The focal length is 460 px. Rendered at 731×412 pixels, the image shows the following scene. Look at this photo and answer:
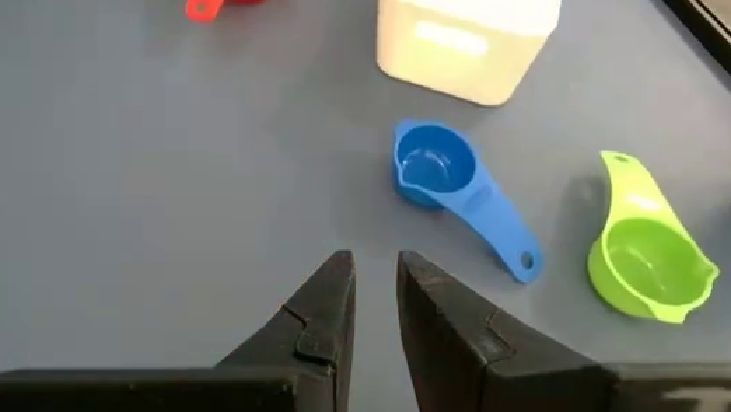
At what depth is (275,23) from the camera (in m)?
0.432

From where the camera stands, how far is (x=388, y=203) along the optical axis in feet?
1.092

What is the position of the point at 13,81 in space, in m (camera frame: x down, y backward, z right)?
(-0.102, -0.360, -0.291)

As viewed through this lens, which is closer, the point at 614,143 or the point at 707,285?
the point at 707,285

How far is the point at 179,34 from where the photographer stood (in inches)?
16.17

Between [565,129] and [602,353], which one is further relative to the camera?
[565,129]

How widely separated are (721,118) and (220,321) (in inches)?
17.89

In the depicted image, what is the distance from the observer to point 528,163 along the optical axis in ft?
1.207

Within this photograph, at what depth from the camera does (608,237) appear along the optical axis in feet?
1.002

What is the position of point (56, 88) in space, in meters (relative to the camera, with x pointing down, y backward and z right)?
(-0.096, -0.361, -0.254)

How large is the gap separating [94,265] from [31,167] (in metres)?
0.102

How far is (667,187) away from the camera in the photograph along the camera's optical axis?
368mm

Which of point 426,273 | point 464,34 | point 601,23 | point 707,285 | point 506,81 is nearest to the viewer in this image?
point 426,273

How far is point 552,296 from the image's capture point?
30.7 centimetres

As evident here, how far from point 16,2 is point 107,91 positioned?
0.166m

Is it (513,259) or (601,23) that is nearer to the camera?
(513,259)

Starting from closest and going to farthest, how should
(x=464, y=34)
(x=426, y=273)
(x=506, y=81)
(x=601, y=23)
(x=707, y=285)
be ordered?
(x=426, y=273) → (x=707, y=285) → (x=464, y=34) → (x=506, y=81) → (x=601, y=23)

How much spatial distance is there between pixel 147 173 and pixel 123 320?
0.110 m

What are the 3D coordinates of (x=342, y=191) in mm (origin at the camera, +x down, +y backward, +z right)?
(-11, -335, -17)

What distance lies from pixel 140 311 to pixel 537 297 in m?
0.250

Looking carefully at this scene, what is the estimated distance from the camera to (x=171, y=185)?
0.322 metres

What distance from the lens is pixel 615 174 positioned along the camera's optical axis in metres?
0.331
